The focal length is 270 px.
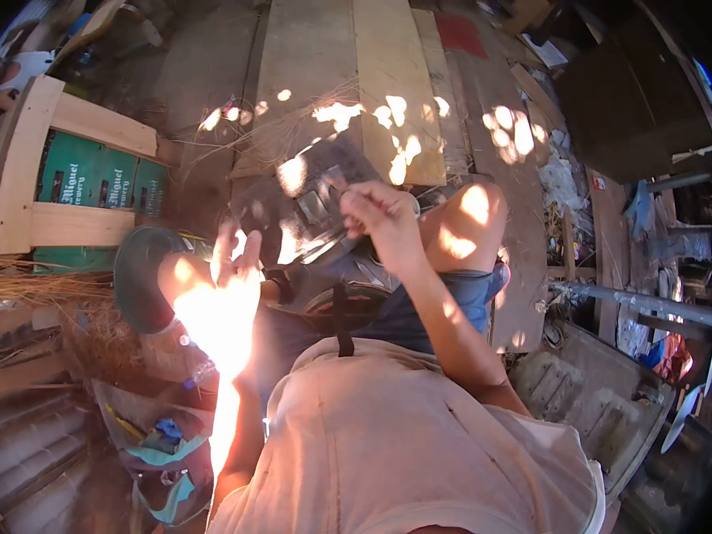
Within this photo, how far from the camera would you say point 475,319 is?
0.442 m

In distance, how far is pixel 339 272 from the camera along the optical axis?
890mm

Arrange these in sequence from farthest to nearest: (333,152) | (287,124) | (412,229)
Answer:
1. (287,124)
2. (333,152)
3. (412,229)

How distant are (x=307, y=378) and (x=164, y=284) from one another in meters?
0.314

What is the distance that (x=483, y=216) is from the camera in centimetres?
41.0

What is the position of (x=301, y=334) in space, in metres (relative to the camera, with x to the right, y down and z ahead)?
(-0.102, 0.125, 0.492)

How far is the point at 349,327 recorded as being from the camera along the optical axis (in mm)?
492

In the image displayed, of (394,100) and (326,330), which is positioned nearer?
(326,330)

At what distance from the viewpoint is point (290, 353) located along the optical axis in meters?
0.460

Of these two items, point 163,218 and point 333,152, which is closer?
point 333,152

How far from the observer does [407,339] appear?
0.445 metres

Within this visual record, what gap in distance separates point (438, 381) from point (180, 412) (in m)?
0.867

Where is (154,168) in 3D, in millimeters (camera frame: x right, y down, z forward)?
(-780, -404, 812)

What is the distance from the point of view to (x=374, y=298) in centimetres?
57.1

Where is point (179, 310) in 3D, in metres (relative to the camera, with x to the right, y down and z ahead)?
(-0.307, 0.073, 0.401)

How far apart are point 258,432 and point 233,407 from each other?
0.210 feet

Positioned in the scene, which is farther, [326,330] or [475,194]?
[326,330]

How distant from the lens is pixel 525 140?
0.915 m

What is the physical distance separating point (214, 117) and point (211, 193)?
343mm

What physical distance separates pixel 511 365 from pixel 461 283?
0.960 m

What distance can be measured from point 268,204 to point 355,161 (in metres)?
0.171

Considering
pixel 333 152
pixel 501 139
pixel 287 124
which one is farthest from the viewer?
pixel 501 139

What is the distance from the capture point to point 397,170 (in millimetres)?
858
